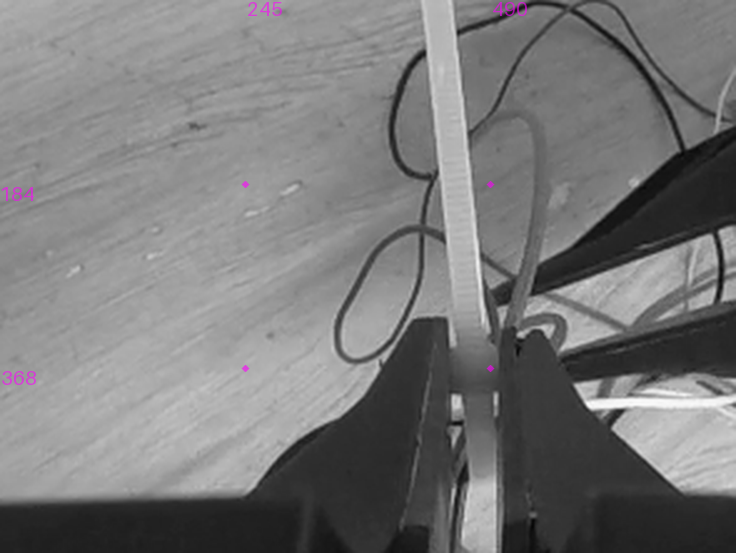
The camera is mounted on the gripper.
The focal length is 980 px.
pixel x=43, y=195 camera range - 346 mm.
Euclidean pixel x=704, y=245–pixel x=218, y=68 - 206 mm.
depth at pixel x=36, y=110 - 353 mm.
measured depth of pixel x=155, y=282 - 345 mm.
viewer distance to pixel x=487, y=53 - 396 mm.
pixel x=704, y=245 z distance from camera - 392 mm.
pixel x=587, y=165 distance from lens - 392 mm.
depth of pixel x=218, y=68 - 371 mm.
